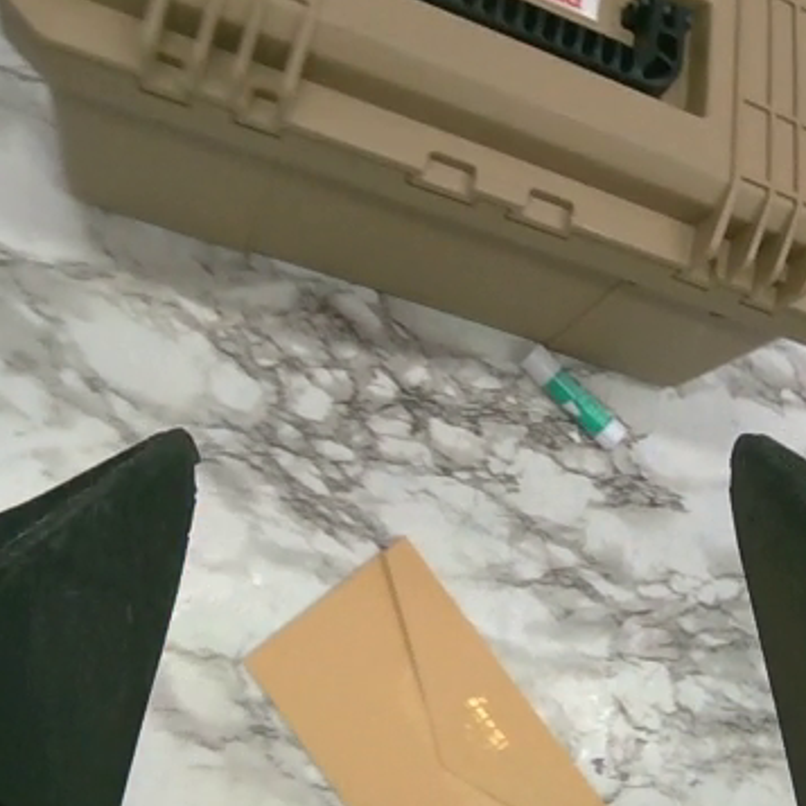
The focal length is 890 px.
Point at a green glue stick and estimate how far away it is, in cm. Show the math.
Position in the image: (565, 389)
Edge pixels: (529, 355), (619, 444)
Apparent span = √((619 − 529)² + (444 − 355)²) = 127 px
Real span ≈ 8.3 cm
Distance from the camera = focal length × real span ÷ apparent span = 890 × 8.3 ÷ 127 = 58.2 cm
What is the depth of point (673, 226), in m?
0.428
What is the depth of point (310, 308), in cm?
54.7
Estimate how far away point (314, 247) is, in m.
0.518
